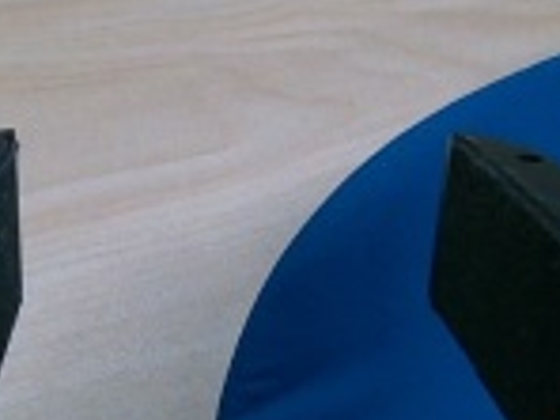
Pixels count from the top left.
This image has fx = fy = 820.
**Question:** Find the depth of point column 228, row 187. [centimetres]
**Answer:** 18.3 centimetres

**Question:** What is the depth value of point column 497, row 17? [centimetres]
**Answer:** 22.6 centimetres

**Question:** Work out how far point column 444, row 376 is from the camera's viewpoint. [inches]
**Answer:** 5.6 inches

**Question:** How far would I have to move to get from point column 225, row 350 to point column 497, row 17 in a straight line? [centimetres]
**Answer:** 12.2 centimetres

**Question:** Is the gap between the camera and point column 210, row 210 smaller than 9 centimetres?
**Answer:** nope

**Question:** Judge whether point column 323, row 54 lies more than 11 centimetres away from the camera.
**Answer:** yep

